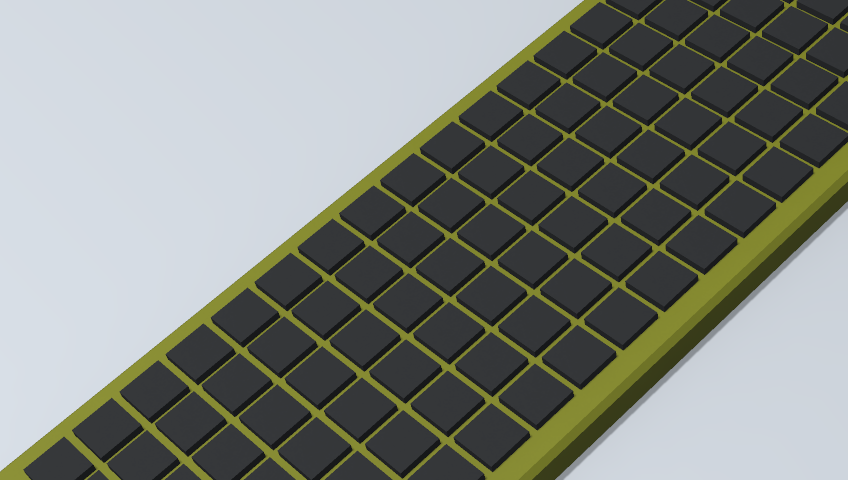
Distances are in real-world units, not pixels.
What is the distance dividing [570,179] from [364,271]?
0.247ft

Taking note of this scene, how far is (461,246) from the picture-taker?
54.0 centimetres

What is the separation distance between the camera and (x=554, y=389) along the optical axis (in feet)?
1.63

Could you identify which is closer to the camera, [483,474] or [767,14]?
[483,474]

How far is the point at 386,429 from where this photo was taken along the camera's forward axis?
1.633 feet

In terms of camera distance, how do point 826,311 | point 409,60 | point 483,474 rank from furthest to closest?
point 409,60 > point 826,311 > point 483,474

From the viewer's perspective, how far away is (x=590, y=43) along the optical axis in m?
0.60

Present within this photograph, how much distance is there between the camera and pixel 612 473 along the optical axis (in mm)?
494

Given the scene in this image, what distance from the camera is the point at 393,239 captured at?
1.795 ft

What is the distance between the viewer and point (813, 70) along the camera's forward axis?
0.56m

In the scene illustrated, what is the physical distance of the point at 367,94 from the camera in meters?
0.62

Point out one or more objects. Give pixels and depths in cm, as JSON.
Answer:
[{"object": "keyboard", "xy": [503, 263], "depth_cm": 53.2}]

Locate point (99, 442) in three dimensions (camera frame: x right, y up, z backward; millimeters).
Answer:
(-100, -63, -513)

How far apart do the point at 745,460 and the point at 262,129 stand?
0.745 feet

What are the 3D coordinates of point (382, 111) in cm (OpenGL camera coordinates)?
(-1.5, 4.7, -61.2)

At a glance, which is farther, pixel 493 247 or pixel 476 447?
pixel 493 247

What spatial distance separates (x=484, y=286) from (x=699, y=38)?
0.424 ft

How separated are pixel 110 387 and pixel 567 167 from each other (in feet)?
0.55
